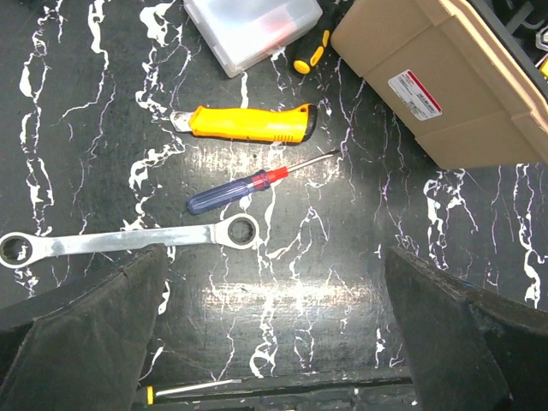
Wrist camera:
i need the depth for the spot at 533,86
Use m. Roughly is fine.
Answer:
Approximately 0.25 metres.
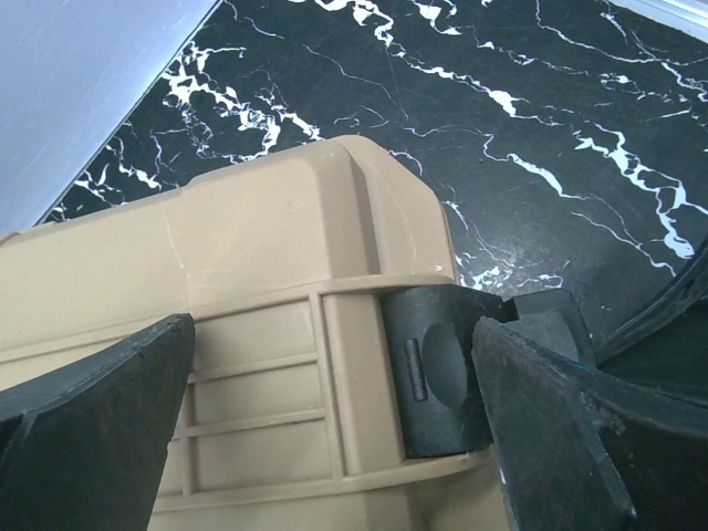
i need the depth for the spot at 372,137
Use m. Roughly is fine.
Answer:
Approximately 0.40 metres.
